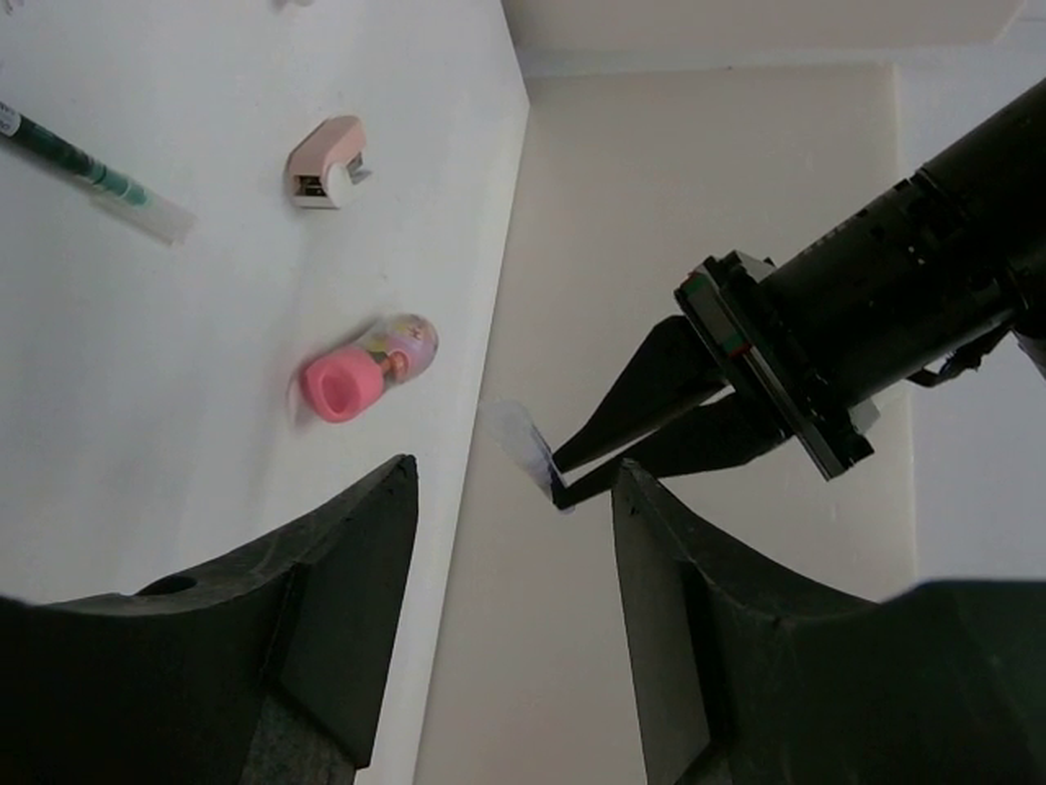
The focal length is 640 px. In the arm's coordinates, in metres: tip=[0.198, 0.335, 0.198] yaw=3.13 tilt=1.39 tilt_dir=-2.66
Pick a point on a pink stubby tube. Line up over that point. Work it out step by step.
Pink stubby tube: pixel (365, 372)
Where the gripper would land: left of the picture
Gap right in the picture ~ 0.220 m
Gap up in the picture ~ -0.067 m
Picture right, in the arm's axes = (cos(yaw), sin(yaw)) = (cos(3.13), sin(3.13)) = (-1.000, 0.012)
Picture up, in the arm's axes = (-sin(yaw), cos(yaw)) = (-0.012, -1.000)
Move = gap right * picture right + gap up * picture up = 0.220 * (-1.000, 0.012) + (-0.067) * (-0.012, -1.000) = (-0.219, 0.070) m
Target = tip + move = (0.198, 0.335) + (-0.219, 0.070) = (-0.021, 0.405) m
Distance to move = sqrt((-0.219)**2 + 0.070**2) = 0.230 m
Lined up before the move (within 0.02 m)? 0.230 >= 0.02, so no
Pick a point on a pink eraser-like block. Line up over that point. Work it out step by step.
Pink eraser-like block: pixel (327, 162)
Where the gripper would land: left of the picture
Gap right in the picture ~ 0.219 m
Gap up in the picture ~ 0.057 m
Picture right, in the arm's axes = (cos(yaw), sin(yaw)) = (cos(3.13), sin(3.13)) = (-1.000, 0.012)
Picture up, in the arm's axes = (-sin(yaw), cos(yaw)) = (-0.012, -1.000)
Move = gap right * picture right + gap up * picture up = 0.219 * (-1.000, 0.012) + 0.057 * (-0.012, -1.000) = (-0.220, -0.054) m
Target = tip + move = (0.198, 0.335) + (-0.220, -0.054) = (-0.022, 0.281) m
Distance to move = sqrt((-0.220)**2 + (-0.054)**2) = 0.227 m
Lined up before the move (within 0.02 m)? 0.227 >= 0.02, so no
